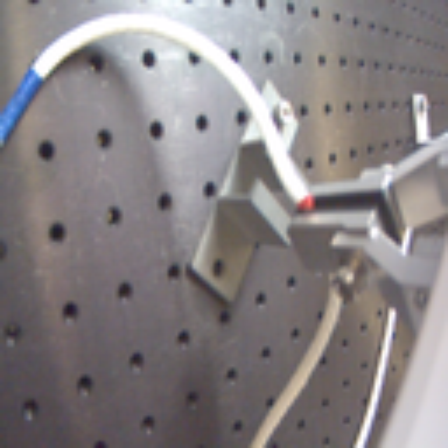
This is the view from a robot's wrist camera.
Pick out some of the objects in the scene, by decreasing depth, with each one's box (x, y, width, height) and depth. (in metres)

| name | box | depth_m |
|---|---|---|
| small metal bracket | [413, 94, 17, 50] | 0.314 |
| small metal bracket | [189, 80, 109, 221] | 0.167 |
| white cable | [32, 14, 280, 192] | 0.126 |

